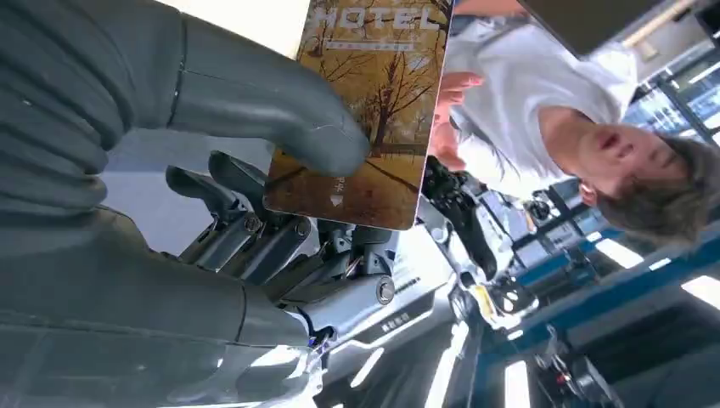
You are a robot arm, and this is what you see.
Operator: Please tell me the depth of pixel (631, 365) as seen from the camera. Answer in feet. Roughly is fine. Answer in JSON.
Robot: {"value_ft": 9}
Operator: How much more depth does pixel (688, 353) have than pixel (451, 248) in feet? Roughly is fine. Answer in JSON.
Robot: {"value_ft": 2}
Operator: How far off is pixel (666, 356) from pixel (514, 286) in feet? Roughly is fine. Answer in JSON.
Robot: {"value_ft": 5}
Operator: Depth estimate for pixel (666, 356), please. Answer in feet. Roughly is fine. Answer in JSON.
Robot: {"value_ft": 8}
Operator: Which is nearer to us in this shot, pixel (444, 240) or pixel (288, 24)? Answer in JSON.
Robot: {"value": "pixel (288, 24)"}
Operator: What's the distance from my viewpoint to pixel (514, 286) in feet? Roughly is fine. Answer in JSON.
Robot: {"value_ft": 6}
